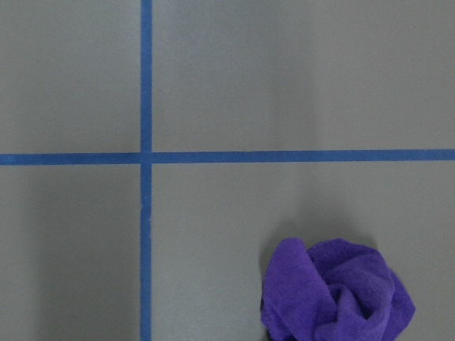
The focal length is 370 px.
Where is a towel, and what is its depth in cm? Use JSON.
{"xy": [336, 306], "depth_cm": 24.1}
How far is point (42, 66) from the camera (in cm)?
32.0
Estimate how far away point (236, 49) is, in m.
0.32
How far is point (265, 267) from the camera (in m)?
0.32
